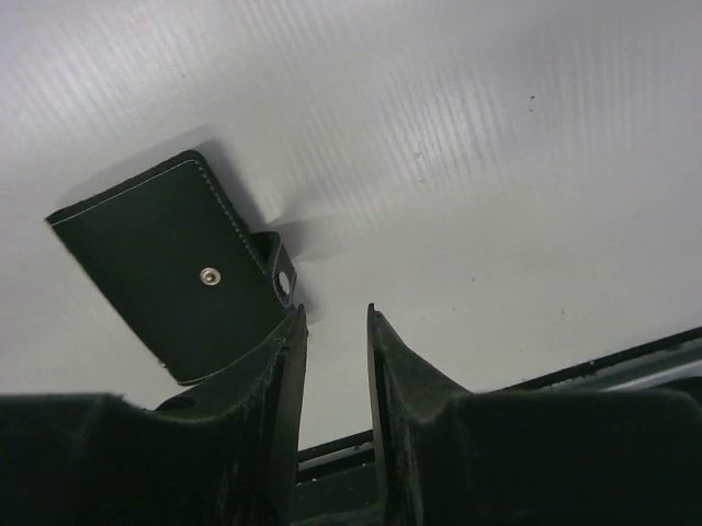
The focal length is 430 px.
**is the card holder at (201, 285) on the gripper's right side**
No

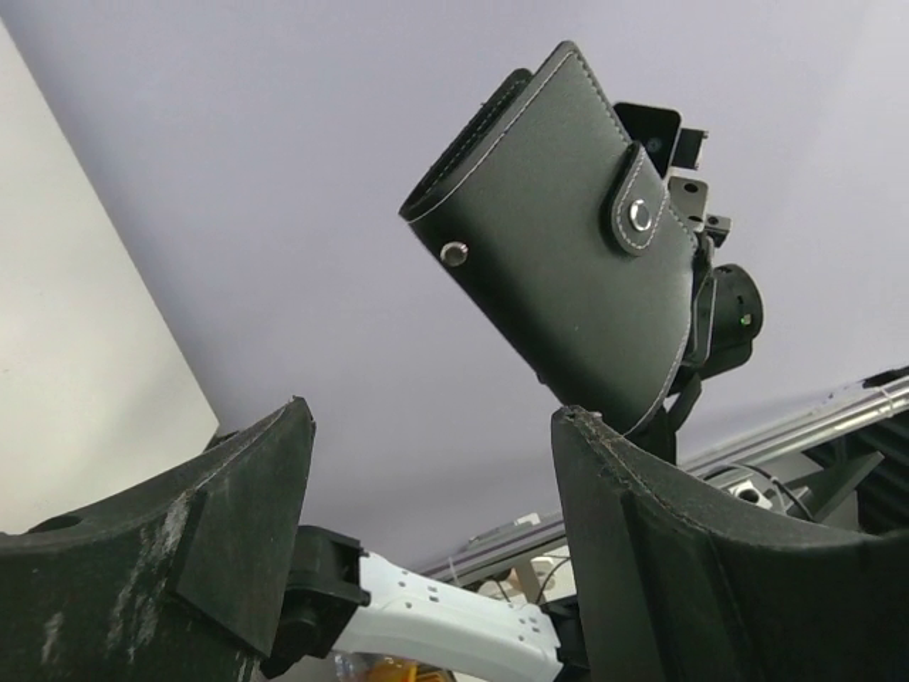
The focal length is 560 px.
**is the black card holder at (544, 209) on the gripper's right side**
Yes

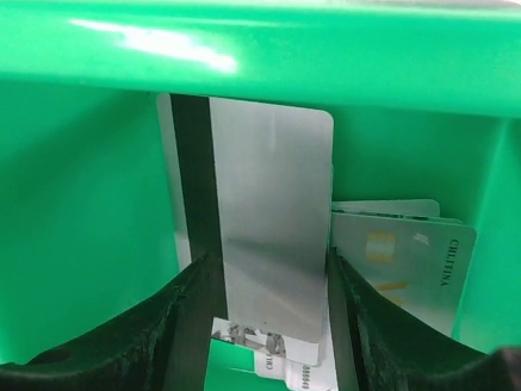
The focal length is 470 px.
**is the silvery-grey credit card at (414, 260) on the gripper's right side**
Yes

